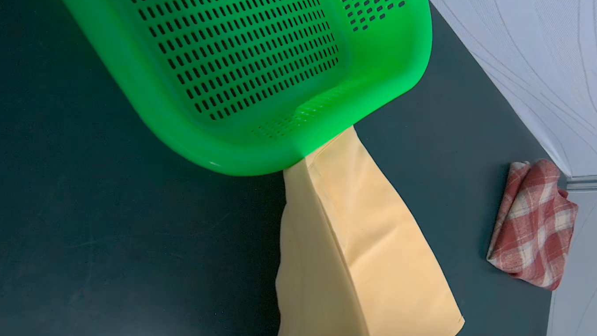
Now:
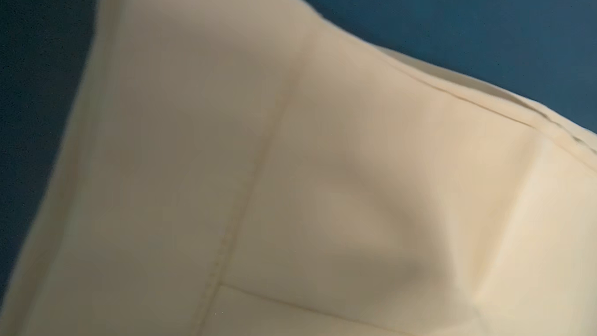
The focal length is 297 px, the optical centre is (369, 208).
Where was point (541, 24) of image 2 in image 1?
[421, 212]
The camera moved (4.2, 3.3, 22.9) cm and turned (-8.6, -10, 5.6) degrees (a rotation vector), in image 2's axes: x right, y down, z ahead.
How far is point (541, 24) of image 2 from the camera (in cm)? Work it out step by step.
Match in image 1: (421, 212)
Lens distortion: small, but non-square pixels can throw off triangulation
Estimated depth ~ 17.5 cm
